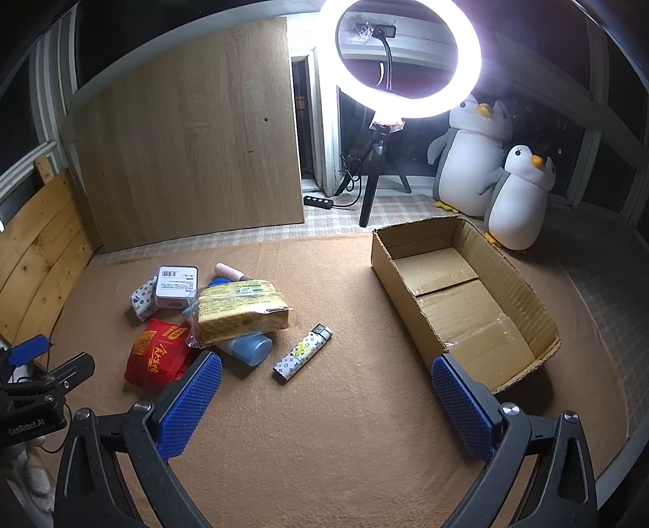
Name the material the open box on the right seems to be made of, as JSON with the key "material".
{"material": "cardboard"}
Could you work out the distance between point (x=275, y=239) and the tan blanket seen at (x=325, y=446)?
approx. 35.2 cm
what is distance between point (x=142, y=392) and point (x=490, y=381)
approx. 44.8 cm
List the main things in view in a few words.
Grippers, cardboard box, packaged items, ring light, penguin plushies, wooden boards
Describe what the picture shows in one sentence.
Two black grippers with blue ribbed pads face a brown-covered surface holding a pile of small packaged items and an empty open box, with a lit ring light and two penguin plushies behind.
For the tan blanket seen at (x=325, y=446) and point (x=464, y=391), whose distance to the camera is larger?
the tan blanket seen at (x=325, y=446)
